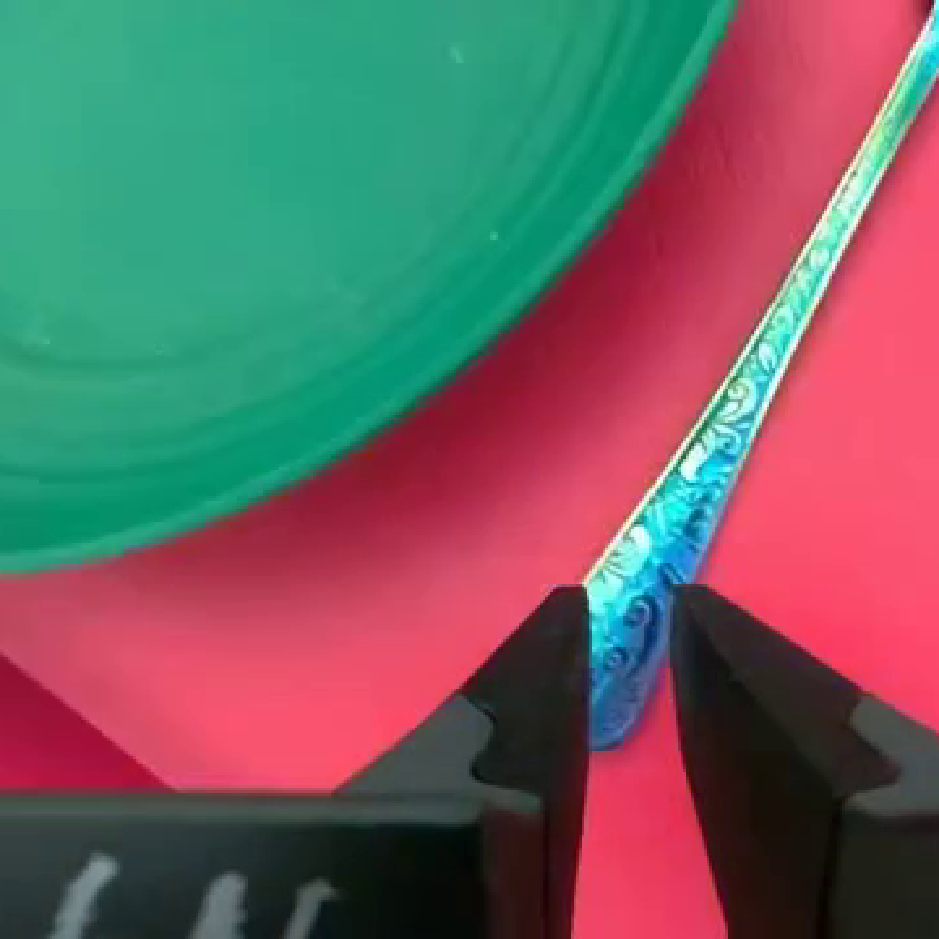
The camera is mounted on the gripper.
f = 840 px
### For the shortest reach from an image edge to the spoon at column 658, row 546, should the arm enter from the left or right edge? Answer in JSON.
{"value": "right"}

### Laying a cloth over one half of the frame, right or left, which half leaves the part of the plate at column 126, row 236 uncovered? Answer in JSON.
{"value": "right"}

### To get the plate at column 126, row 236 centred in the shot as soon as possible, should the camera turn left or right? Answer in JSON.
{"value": "left"}

